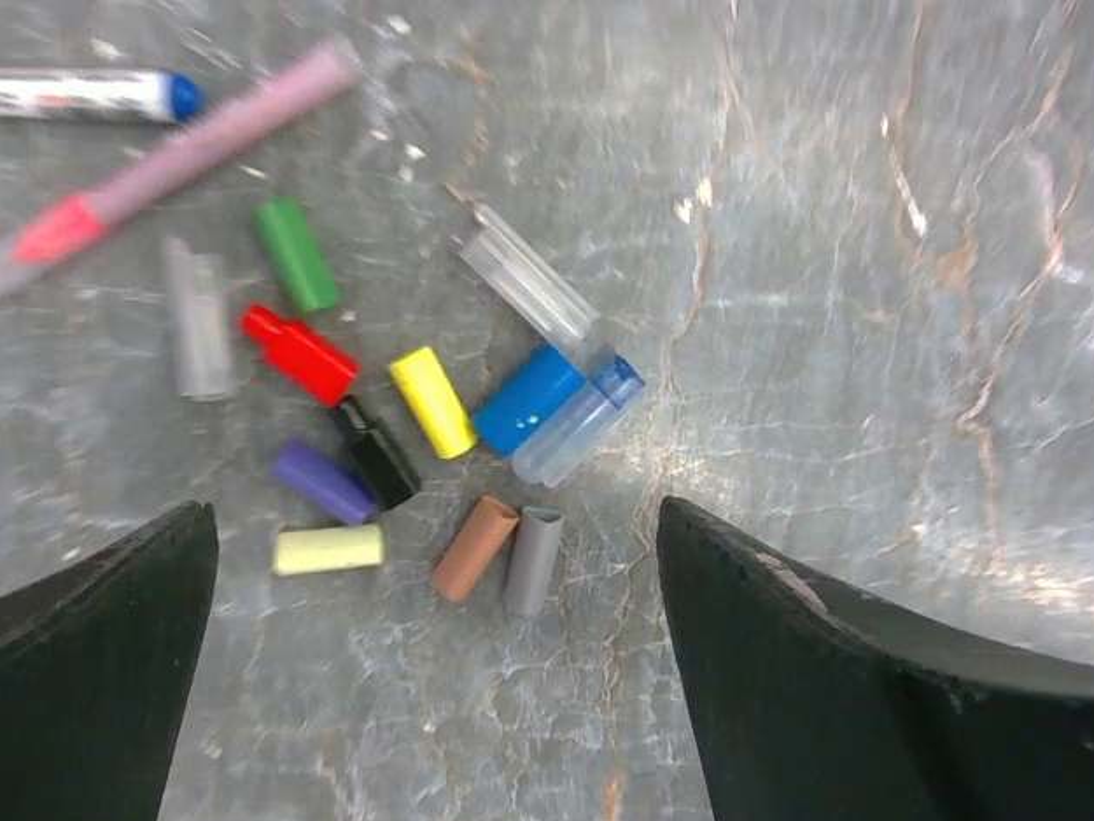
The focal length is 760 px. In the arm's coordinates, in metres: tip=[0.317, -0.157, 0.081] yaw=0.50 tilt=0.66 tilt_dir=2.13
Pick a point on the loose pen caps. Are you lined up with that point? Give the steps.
Loose pen caps: at (433, 401)
Spot straight below the gripper: (447, 439)
Error right in the image ≈ -0.005 m
Error up in the image ≈ 0.010 m
Image right, in the arm's axes = (cos(yaw), sin(yaw)) = (cos(0.50), sin(0.50)) = (0.878, 0.479)
Image up, in the arm's axes = (-sin(yaw), cos(yaw)) = (-0.479, 0.878)
Move = error right × image right + error up × image up = -0.005 × (0.878, 0.479) + 0.010 × (-0.479, 0.878) = (-0.009, 0.006) m
Target = tip + move = (0.317, -0.157) + (-0.009, 0.006) = (0.308, -0.151) m
Length of the move = √((-0.009)² + 0.006²) = 0.011 m
Lined up (within 0.02 m)? 0.011 < 0.02, so yes
